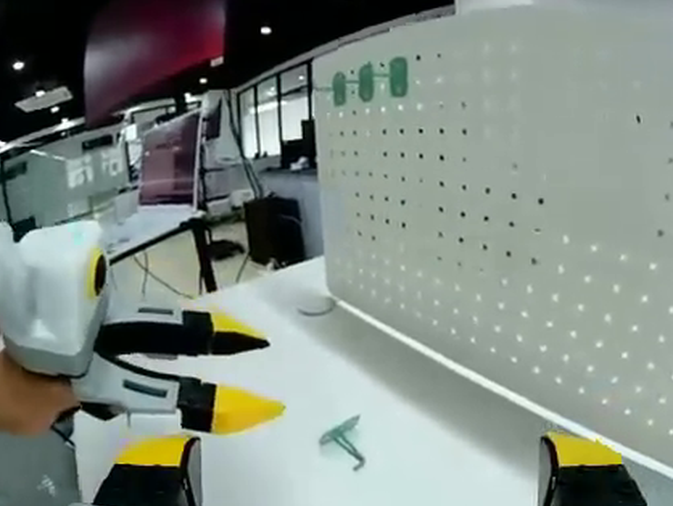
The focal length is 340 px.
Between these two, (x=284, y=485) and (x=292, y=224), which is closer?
(x=284, y=485)

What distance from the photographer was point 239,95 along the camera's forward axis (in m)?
5.770

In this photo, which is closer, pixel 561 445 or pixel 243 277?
pixel 561 445

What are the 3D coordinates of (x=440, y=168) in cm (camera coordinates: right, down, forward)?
(9.8, -8.2, 30.9)

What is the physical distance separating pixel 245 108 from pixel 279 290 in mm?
6096

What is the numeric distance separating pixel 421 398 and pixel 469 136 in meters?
0.260

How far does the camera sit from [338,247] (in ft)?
1.593

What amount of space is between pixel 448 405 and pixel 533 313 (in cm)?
12.6

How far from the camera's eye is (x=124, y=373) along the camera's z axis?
0.523ft

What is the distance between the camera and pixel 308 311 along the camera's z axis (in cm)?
50.9

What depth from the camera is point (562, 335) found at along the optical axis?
9.36 inches

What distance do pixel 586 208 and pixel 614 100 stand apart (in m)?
0.087

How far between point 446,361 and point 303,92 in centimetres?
526.3

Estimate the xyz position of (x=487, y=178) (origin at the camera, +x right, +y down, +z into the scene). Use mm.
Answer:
(128, -67, 270)

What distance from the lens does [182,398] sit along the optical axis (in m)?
0.168

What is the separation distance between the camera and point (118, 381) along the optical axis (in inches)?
6.02

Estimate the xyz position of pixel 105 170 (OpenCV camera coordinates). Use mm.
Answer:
(-3917, -1471, 4669)

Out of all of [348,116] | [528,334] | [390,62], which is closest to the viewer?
[528,334]

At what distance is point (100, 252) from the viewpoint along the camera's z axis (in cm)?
15.2

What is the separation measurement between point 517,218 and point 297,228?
247.8 cm

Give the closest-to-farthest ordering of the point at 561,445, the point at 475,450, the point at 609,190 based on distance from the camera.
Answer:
the point at 561,445, the point at 609,190, the point at 475,450

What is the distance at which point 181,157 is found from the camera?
2.436ft

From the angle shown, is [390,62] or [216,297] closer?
[390,62]
